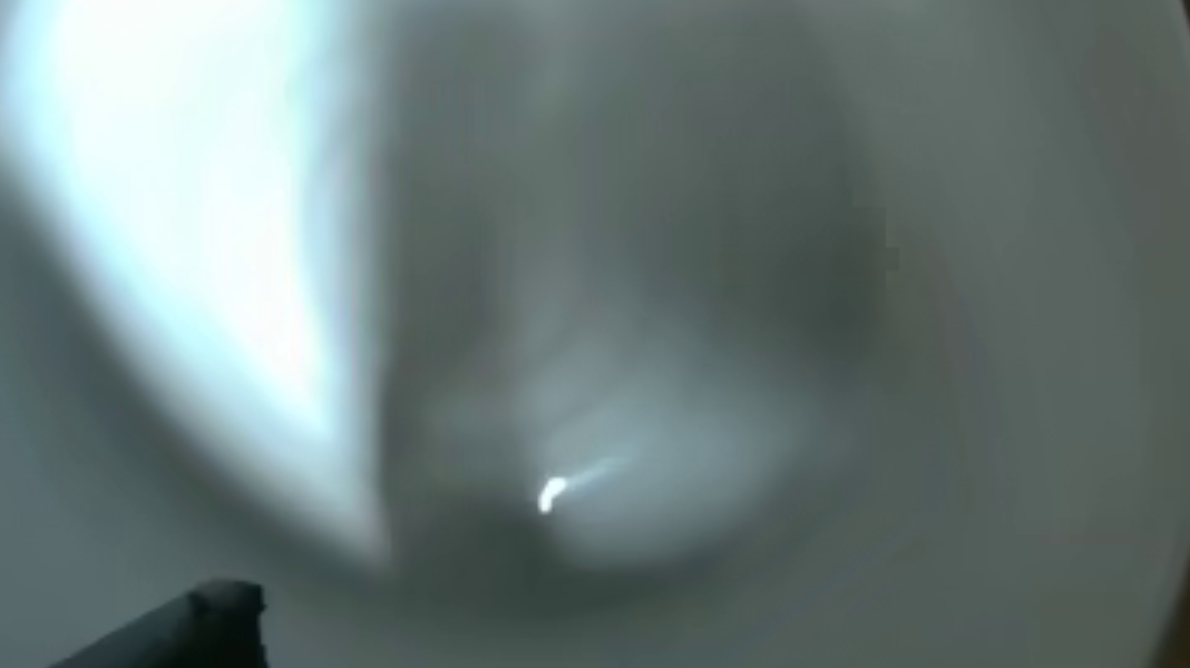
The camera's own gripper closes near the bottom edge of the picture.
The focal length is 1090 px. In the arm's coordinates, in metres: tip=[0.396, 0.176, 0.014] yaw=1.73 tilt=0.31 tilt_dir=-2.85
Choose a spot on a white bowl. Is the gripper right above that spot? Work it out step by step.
White bowl: pixel (426, 118)
Where the gripper would land: (722, 539)
Error right in the picture ≈ -0.030 m
Error up in the picture ≈ 0.044 m
Picture right, in the arm's axes = (cos(yaw), sin(yaw)) = (cos(1.73), sin(1.73)) = (-0.159, 0.987)
Picture up, in the arm's axes = (-sin(yaw), cos(yaw)) = (-0.987, -0.159)
Move = error right × picture right + error up × picture up = -0.030 × (-0.159, 0.987) + 0.044 × (-0.987, -0.159) = (-0.039, -0.037) m
Target = tip + move = (0.396, 0.176) + (-0.039, -0.037) = (0.357, 0.139) m
Distance to move = √((-0.039)² + (-0.037)²) = 0.054 m
Lined up (within 0.02 m)? 0.054 ≥ 0.02, so no
